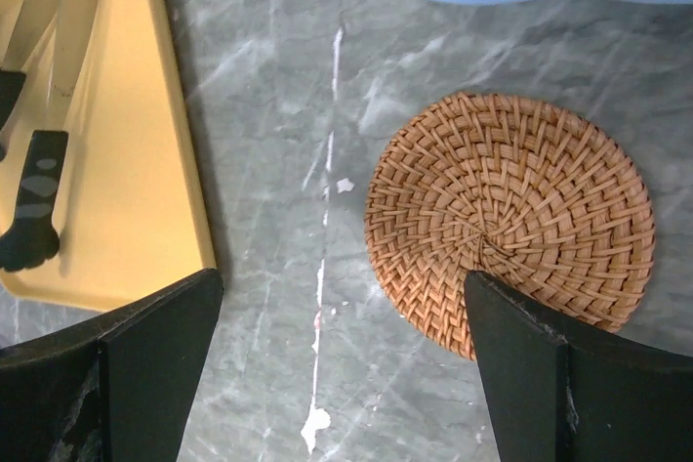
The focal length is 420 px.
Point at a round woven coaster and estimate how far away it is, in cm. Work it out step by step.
Location: (512, 221)
Endpoints: (367, 244), (647, 190)
Span in the image = √((647 − 367)² + (244 − 190)²) = 285 px
Physical span ≈ 9.8 cm
Distance from the camera = focal length × physical span ÷ span in the image = 420 × 9.8 ÷ 285 = 14.4 cm
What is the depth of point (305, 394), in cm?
22.4
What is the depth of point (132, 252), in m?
0.282
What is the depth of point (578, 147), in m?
0.128
